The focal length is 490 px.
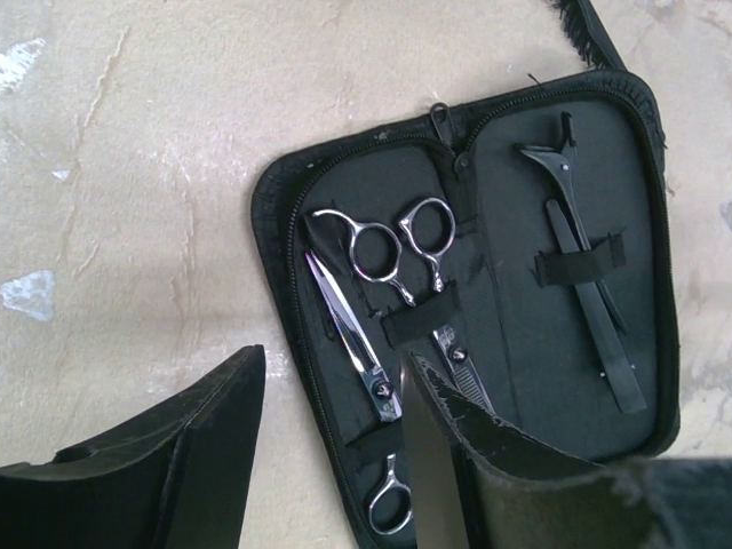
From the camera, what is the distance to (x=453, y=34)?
22.1cm

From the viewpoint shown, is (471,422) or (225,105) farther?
(225,105)

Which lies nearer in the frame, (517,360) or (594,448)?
(517,360)

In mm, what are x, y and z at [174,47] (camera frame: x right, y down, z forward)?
(-67, -79, 170)

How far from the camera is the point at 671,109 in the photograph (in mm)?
298

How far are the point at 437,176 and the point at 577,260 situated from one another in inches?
3.76

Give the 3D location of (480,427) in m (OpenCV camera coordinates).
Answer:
(0.020, 0.027, 0.087)

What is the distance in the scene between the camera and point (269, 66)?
0.186 meters

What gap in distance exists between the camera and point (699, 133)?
0.315 meters

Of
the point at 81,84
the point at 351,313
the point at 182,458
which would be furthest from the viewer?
the point at 351,313

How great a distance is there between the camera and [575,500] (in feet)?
0.129

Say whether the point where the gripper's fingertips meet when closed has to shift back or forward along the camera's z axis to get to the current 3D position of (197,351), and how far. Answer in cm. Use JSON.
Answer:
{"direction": "forward", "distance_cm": 4.3}

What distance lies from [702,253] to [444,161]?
233mm

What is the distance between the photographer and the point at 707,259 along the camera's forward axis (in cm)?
34.1

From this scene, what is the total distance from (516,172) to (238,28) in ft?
0.459

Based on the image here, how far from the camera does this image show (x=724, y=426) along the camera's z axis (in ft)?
1.280

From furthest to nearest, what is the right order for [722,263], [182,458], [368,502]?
1. [722,263]
2. [368,502]
3. [182,458]

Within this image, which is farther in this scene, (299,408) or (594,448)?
(594,448)

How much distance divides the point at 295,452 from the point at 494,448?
16.0 centimetres

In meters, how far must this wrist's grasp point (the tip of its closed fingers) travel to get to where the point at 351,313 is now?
0.062

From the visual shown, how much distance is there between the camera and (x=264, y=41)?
18.4cm

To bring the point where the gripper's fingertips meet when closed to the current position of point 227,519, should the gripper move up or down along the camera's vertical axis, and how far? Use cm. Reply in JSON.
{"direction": "down", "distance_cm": 2.4}

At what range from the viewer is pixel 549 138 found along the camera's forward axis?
0.816 feet

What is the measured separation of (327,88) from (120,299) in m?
0.113

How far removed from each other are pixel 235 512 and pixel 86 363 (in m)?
0.101

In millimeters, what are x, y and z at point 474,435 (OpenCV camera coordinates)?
(18, 27, 83)

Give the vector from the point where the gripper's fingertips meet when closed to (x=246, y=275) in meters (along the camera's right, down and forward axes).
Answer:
(-0.037, -0.025, 0.047)
